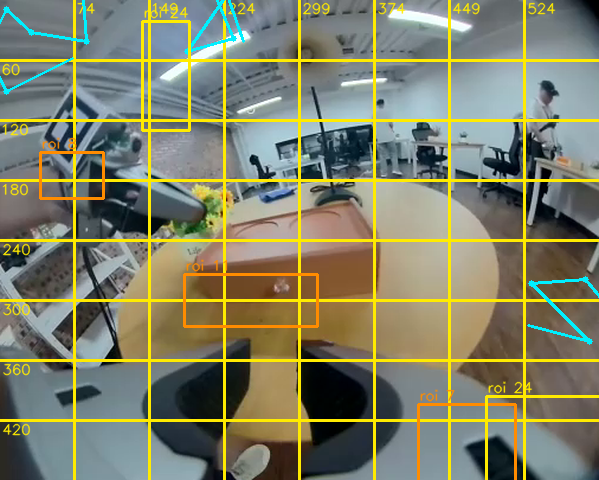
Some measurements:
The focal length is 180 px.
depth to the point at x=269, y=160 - 509.8 cm
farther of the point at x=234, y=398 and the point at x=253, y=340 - the point at x=253, y=340
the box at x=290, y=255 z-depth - 19.9 cm
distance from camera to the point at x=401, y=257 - 25.8 cm
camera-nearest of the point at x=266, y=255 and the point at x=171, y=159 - the point at x=266, y=255
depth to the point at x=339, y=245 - 19.6 cm
